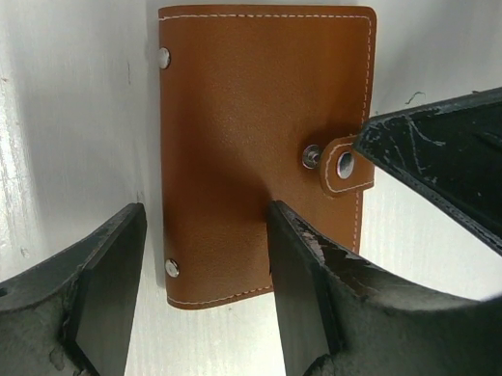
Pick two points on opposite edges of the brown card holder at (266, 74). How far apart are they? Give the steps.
True size ≈ 10.5 cm
Opposite edges: (267, 6), (267, 291)
Size in the image = 291 - 6 = 285 px
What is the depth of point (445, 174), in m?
0.12
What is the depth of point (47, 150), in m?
0.14
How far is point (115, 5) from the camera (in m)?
0.14
